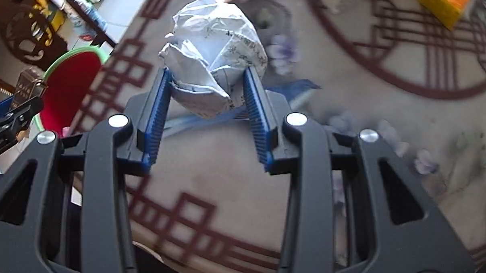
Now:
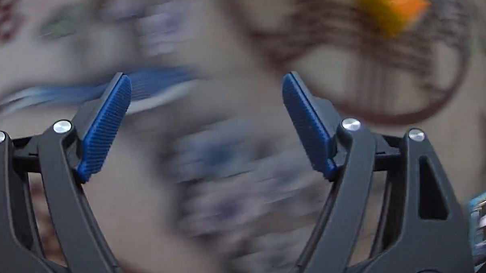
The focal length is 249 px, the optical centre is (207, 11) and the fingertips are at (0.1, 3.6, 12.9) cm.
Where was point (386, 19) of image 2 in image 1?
[443, 13]
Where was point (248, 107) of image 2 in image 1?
[355, 102]
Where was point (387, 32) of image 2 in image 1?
[446, 24]
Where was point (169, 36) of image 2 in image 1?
[285, 61]
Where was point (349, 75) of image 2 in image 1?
[424, 65]
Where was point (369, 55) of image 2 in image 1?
[436, 45]
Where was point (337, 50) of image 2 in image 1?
[412, 46]
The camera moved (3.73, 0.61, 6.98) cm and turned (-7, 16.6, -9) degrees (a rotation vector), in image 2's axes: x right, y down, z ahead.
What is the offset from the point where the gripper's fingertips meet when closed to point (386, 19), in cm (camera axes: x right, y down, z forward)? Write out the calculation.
Match in image 1: (443, 13)
Lens distortion: too large to triangulate
Estimated depth ≈ 20.9 cm
Right of the camera ≈ 18.5 cm
Down from the camera ≈ 0.8 cm
From the fingertips = (right, down, depth) − fingertips = (18.5, 0.8, 20.9) − (0.1, 3.6, 12.9) = (18.4, -2.8, 8.0) cm
Between the fingers? no
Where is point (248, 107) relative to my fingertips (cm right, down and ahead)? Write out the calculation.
Match in image 1: (355, 102)
Lens distortion: too large to triangulate
Estimated depth ≈ 18.5 cm
Right of the camera ≈ 3.3 cm
Down from the camera ≈ 7.7 cm
From the fingertips = (right, down, depth) − fingertips = (3.3, 7.7, 18.5) − (0.1, 3.6, 12.9) = (3.2, 4.1, 5.6) cm
Between the fingers? no
